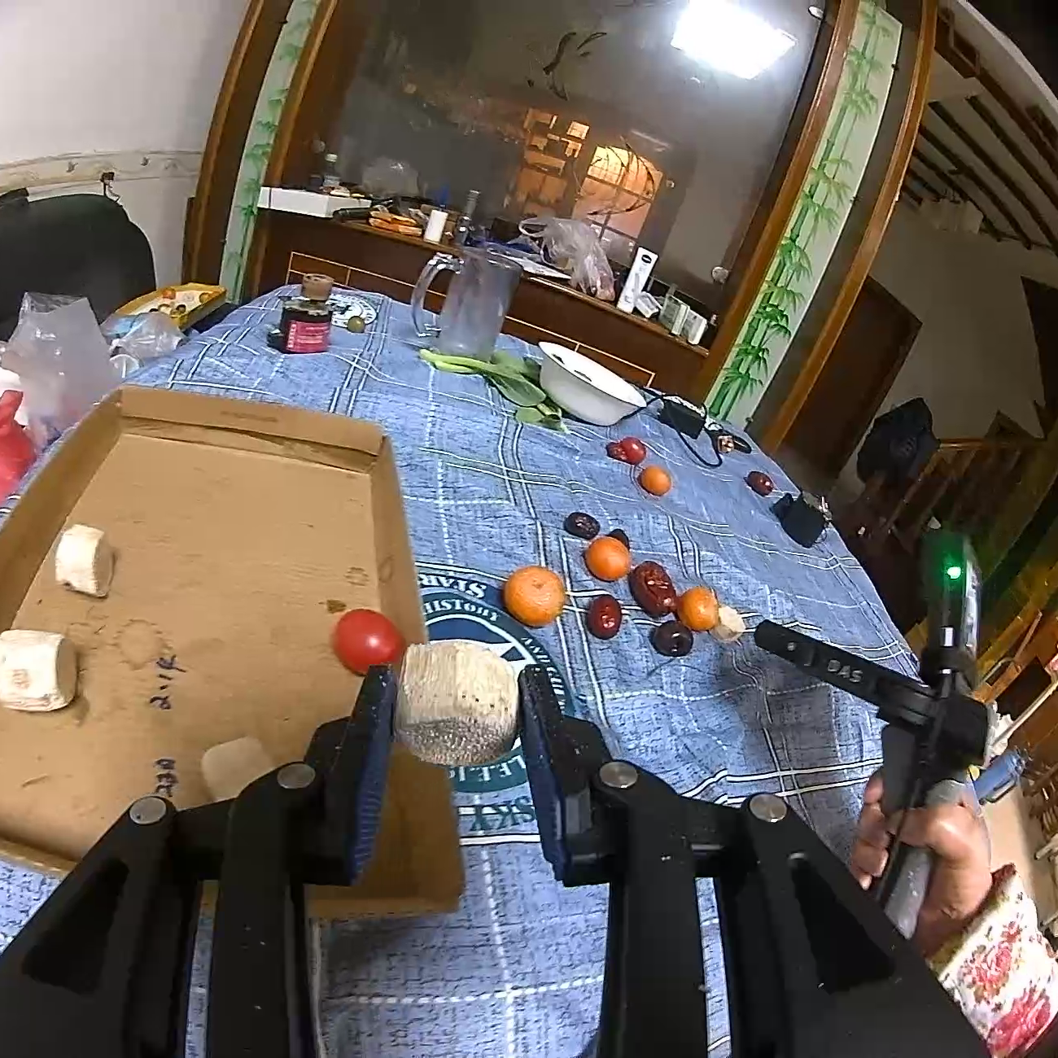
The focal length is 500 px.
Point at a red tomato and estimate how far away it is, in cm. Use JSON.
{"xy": [366, 640], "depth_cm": 22.1}
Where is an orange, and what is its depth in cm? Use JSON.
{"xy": [533, 592], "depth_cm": 28.3}
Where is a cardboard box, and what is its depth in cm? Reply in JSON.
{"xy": [248, 523], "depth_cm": 27.9}
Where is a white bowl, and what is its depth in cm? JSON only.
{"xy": [583, 387], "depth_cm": 53.9}
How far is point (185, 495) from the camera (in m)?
0.28
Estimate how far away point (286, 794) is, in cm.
7.2
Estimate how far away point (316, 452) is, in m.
0.34
